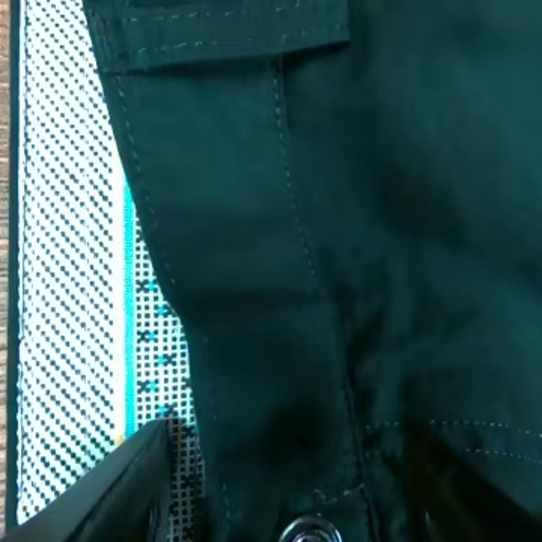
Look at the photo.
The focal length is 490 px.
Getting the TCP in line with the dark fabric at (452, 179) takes 4.3 cm right and 3.8 cm up.
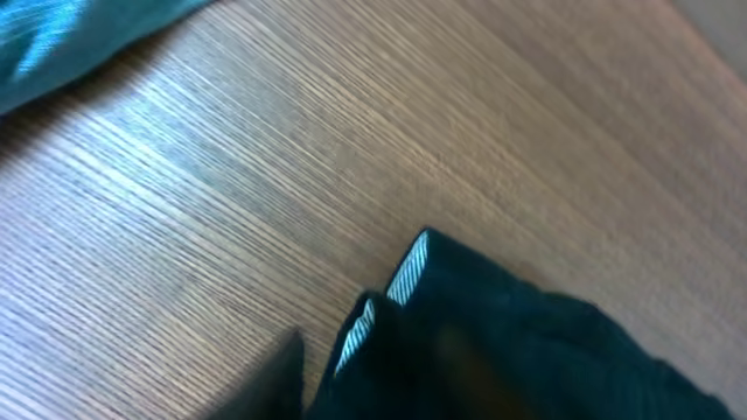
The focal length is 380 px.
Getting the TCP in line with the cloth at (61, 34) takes 10.3 cm left and 7.0 cm up.
